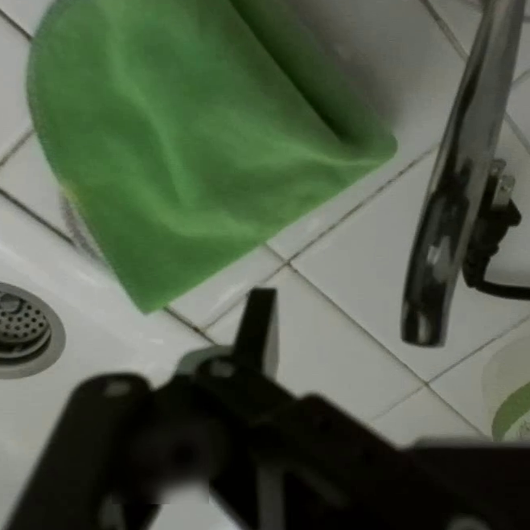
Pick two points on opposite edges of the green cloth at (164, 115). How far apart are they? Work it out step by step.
Actual size ≈ 11.0 cm
Opposite edges: (60, 185), (303, 23)
Size in pixels = √((303 - 60)² + (185 - 23)²) = 292 px
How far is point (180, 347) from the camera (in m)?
0.285
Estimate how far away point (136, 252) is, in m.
0.240
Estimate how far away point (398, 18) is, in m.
0.214
